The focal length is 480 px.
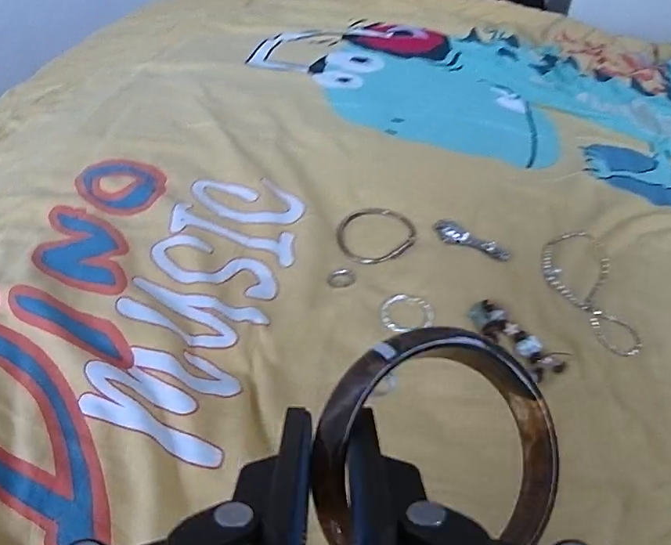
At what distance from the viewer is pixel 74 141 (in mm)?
510

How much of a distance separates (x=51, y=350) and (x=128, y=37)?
2.508ft

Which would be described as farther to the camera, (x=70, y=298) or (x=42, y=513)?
(x=70, y=298)

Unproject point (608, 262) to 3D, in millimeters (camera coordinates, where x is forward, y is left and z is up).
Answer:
(417, -267, 12)

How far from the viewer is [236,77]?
63.0cm

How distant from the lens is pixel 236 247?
396 millimetres

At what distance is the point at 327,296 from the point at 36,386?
0.228 meters

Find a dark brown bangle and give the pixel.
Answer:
(533,434)

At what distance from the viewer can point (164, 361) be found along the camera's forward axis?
0.304 metres

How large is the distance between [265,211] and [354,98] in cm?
25.6

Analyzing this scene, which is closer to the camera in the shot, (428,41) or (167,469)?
(167,469)

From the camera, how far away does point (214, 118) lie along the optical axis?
1.760 feet

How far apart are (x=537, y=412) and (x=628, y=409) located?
25.1 centimetres

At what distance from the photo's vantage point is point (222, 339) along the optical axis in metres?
0.326

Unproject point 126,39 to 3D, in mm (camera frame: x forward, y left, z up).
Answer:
(808, 410, 465)

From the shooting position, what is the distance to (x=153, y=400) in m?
0.283

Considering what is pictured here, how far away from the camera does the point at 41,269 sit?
1.175 ft

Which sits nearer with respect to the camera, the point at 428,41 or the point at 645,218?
the point at 645,218
